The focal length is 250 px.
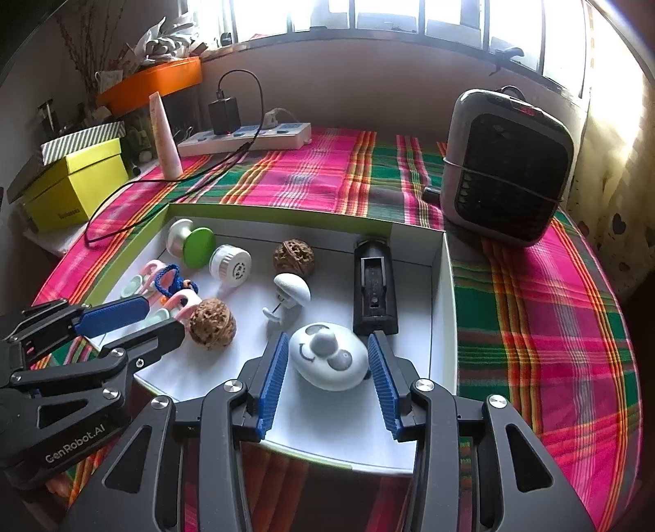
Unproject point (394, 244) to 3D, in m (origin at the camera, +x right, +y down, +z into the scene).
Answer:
(0.049, -0.021, 0.174)

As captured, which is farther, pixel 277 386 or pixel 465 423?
pixel 277 386

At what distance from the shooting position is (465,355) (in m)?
0.135

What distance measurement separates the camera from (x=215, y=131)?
373 mm

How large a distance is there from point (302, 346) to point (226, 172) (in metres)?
0.301

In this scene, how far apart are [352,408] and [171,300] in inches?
5.05

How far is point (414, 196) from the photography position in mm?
254

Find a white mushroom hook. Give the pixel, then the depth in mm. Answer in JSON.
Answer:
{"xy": [290, 287], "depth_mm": 144}

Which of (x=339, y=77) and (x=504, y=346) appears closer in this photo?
(x=504, y=346)

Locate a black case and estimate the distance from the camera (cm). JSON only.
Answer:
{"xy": [375, 286], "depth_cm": 14.6}

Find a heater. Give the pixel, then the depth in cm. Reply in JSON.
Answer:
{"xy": [506, 163], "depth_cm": 14.6}

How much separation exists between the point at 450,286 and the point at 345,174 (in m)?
0.212

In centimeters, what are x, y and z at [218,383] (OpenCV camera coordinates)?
(-6.3, 6.4, 12.9)

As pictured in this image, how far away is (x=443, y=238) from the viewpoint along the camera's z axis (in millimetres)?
154

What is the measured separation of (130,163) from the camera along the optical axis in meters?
0.403

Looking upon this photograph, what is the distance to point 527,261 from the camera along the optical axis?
0.610 ft

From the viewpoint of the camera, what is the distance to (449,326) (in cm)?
11.6

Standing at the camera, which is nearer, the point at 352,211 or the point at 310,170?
the point at 352,211

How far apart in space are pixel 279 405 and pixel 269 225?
131 mm

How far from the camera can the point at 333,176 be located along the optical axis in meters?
0.285
